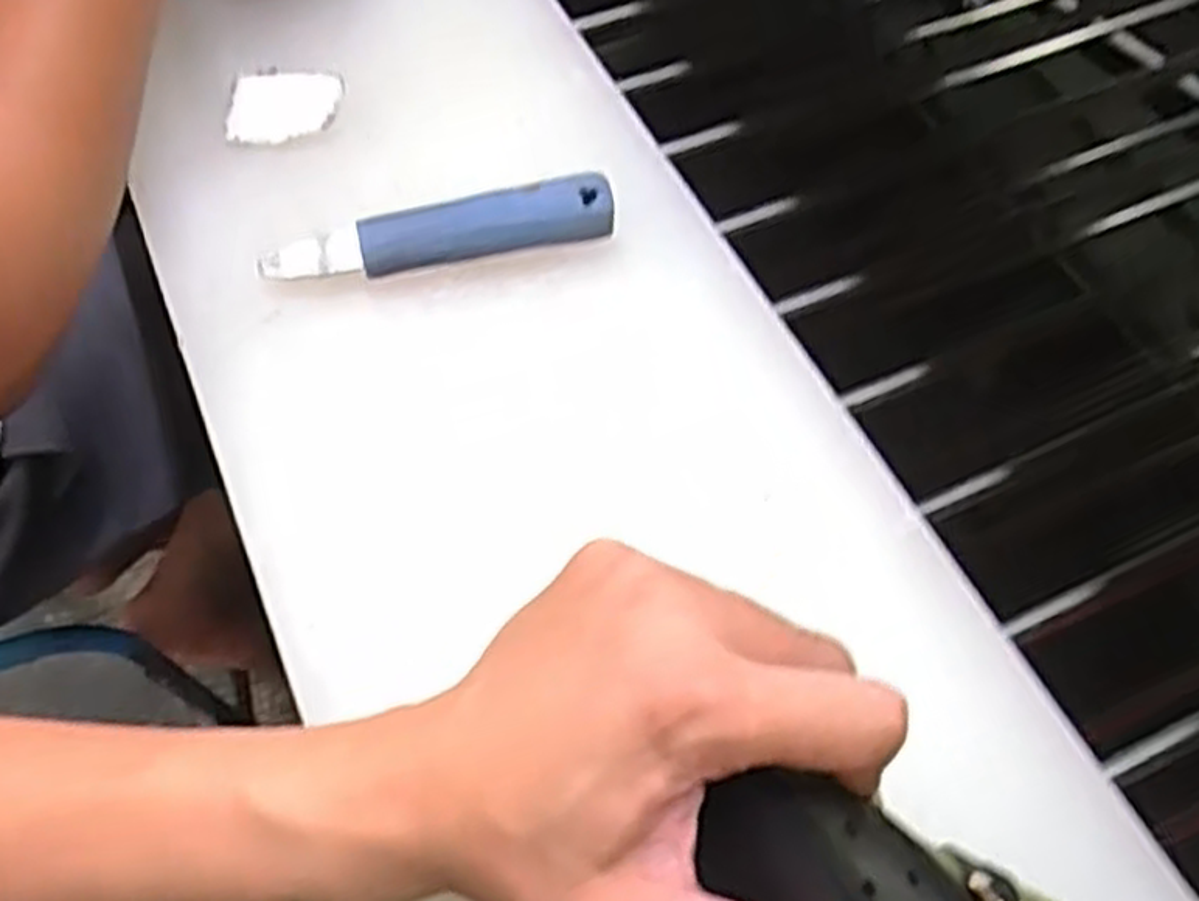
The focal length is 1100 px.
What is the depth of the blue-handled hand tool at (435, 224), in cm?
49.8
